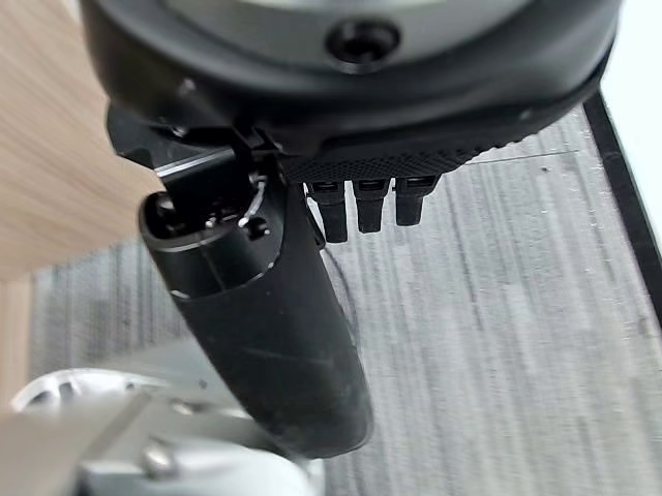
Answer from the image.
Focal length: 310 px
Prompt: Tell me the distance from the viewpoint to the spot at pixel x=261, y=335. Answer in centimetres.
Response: around 7.5 centimetres

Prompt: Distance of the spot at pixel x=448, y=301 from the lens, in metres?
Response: around 0.631 metres

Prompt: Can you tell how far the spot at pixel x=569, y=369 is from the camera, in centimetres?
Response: around 59.3 centimetres

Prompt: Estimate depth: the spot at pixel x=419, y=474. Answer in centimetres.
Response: around 53.9 centimetres

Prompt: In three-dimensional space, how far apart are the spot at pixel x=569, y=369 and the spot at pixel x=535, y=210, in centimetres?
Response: around 33.0 centimetres

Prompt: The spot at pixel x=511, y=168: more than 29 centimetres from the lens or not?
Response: yes

